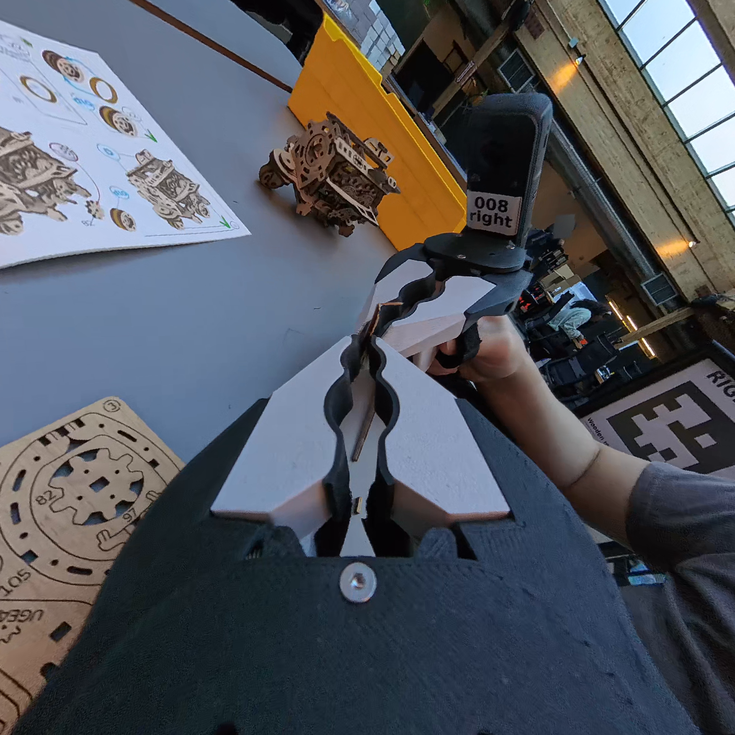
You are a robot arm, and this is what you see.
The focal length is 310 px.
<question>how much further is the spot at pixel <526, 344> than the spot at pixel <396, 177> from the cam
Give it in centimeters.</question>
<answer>374.8 cm</answer>
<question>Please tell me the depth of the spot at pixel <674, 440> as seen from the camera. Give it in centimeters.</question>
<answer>56.5 cm</answer>
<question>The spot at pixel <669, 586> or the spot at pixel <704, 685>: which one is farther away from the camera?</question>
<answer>the spot at pixel <669, 586></answer>
